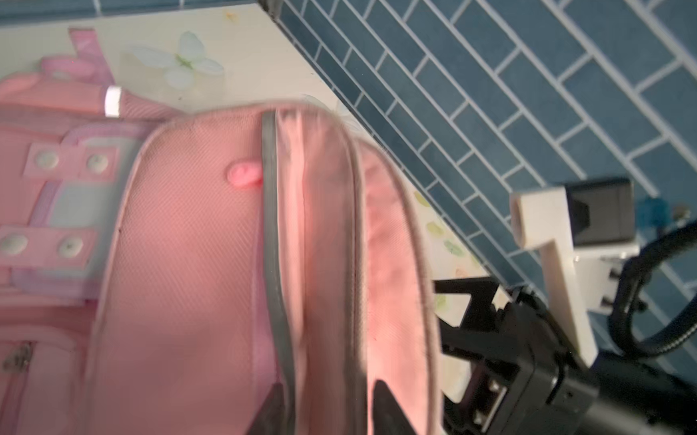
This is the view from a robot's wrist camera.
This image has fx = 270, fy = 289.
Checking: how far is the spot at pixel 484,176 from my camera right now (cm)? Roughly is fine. 49
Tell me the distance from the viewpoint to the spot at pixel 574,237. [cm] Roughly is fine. 15
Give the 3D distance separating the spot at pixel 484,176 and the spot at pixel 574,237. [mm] 366
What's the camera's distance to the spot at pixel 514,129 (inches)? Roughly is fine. 17
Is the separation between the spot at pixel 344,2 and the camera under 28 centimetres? No.
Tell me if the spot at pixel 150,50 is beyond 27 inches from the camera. No.
